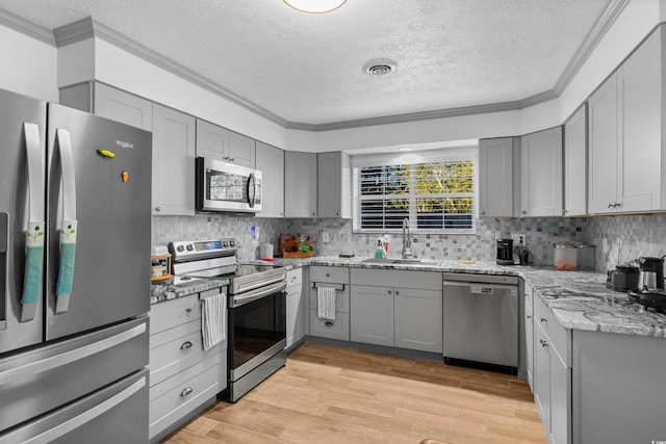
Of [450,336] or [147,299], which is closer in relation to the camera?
[147,299]

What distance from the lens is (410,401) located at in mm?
2648

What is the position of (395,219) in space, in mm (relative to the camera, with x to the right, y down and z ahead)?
(780, -26, 4383)

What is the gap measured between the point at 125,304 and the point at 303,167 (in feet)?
9.28

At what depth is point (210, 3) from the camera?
190 centimetres

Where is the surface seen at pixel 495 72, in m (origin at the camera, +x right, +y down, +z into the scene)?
(1.28, -1.18, 2.78)

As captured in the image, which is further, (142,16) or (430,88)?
(430,88)

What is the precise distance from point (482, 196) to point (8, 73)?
377cm

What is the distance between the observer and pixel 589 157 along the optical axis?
243cm

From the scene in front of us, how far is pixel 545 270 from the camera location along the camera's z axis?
3109mm

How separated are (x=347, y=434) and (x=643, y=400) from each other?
155 cm

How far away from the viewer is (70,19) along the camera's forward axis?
2.05m

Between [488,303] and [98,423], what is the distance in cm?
290

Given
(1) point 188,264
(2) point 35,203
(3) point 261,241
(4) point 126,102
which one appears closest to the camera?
(2) point 35,203

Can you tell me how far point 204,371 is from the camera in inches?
95.1

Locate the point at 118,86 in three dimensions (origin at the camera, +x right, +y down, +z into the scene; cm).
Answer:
(-136, -85, 223)

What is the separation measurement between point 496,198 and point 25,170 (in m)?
3.59

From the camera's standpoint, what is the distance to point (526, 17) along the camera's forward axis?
6.68 ft

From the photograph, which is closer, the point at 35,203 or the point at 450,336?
the point at 35,203

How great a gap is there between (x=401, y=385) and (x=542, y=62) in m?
2.72

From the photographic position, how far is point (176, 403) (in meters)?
2.21

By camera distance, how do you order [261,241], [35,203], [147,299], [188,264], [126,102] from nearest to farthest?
[35,203] < [147,299] < [126,102] < [188,264] < [261,241]

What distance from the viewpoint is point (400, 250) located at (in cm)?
425
